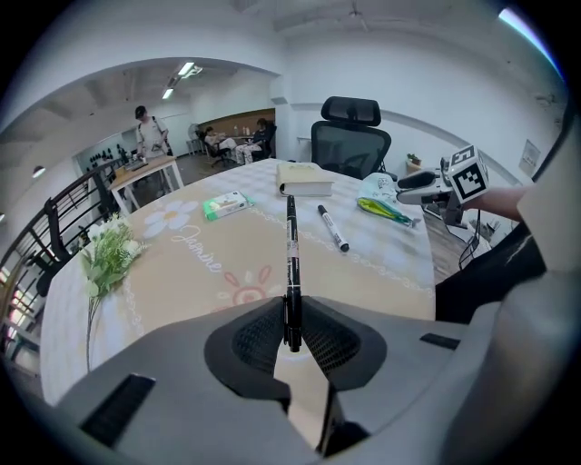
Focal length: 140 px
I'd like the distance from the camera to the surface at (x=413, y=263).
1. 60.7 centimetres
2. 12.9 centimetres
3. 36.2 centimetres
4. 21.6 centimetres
4
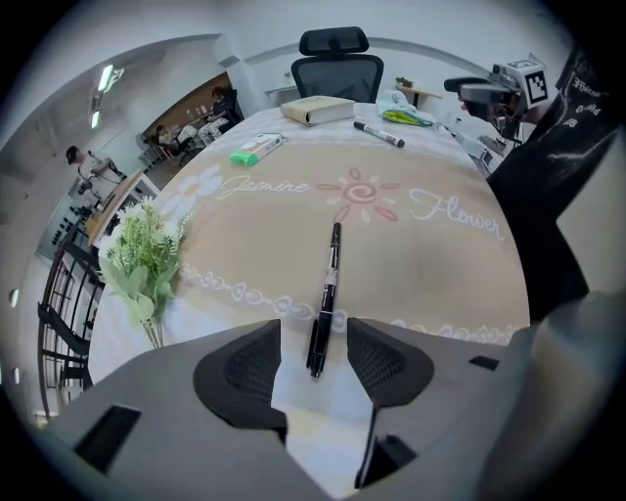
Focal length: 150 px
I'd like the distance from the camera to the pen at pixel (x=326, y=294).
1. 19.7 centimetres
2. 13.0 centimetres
2
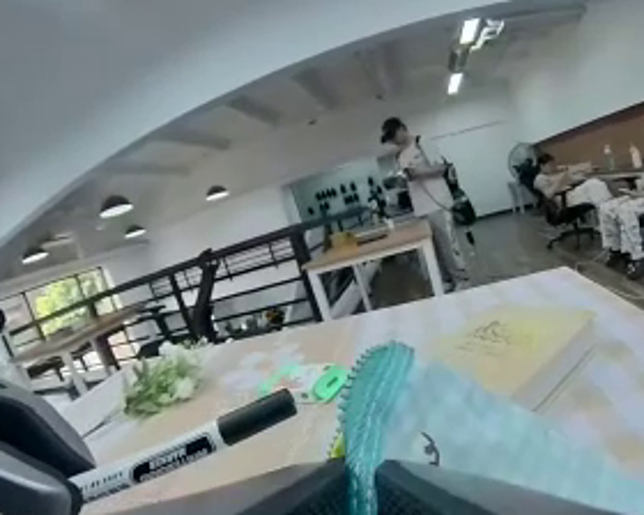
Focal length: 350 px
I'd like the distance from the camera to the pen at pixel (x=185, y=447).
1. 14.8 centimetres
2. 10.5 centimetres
1
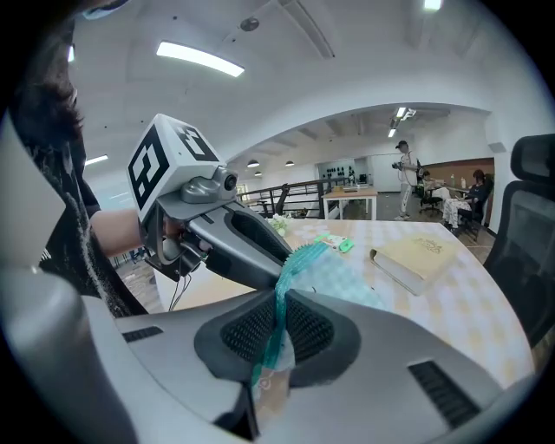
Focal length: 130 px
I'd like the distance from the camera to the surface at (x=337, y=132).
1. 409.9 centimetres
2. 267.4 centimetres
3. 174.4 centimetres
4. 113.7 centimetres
1
